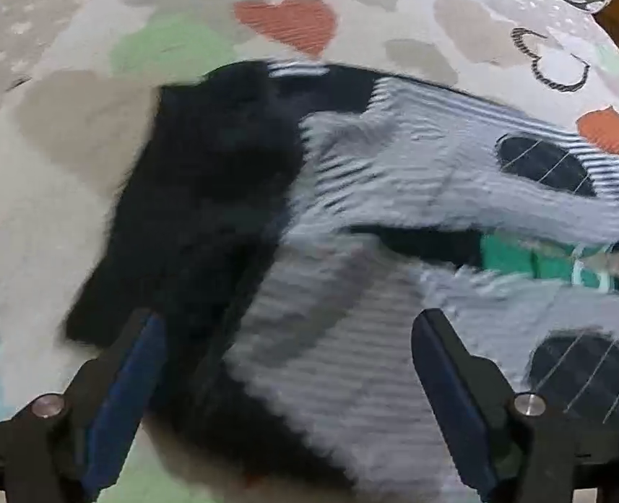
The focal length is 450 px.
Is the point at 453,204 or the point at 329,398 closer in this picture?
the point at 329,398

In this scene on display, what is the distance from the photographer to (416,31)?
14.79 inches

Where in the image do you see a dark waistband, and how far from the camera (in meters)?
[207, 212], 0.202 meters

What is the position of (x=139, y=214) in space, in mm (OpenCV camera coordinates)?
(-82, -17, 203)

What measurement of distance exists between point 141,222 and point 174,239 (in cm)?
2.2

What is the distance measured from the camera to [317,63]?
28.7 cm

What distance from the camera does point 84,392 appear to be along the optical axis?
0.250 feet

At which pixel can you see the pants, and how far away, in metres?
(366, 212), 0.237 metres

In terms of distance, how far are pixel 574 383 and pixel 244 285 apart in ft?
0.68

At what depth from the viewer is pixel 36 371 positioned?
172 millimetres

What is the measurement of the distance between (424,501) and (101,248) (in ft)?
0.67

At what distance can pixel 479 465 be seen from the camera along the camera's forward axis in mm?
70

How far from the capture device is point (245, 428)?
17.0 centimetres

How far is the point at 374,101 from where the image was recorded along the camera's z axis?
0.28 m

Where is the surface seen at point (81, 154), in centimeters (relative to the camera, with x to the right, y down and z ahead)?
(-13.3, -5.4, 23.0)

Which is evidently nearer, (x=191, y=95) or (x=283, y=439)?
(x=283, y=439)

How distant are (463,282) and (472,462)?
0.18 m

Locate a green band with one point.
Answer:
(547, 266)

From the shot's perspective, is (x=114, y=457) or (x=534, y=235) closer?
(x=114, y=457)

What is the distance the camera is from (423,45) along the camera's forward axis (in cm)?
36.7
